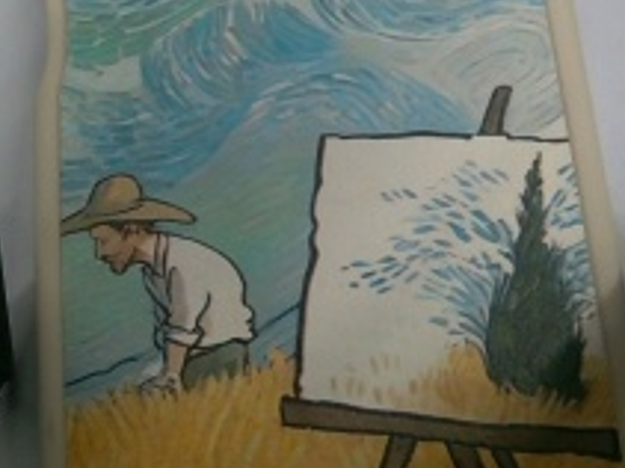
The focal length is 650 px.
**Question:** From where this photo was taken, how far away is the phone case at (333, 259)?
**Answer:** 91 mm

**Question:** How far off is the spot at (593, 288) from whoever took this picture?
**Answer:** 92 mm

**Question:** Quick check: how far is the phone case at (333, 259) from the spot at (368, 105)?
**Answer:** 23 mm

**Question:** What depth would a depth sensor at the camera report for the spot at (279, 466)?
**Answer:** 85 mm

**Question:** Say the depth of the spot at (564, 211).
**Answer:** 93 mm

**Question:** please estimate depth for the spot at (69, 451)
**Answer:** 85 mm

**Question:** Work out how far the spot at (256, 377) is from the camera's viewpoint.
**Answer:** 87 mm

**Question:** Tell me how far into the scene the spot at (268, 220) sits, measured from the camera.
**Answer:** 91 mm

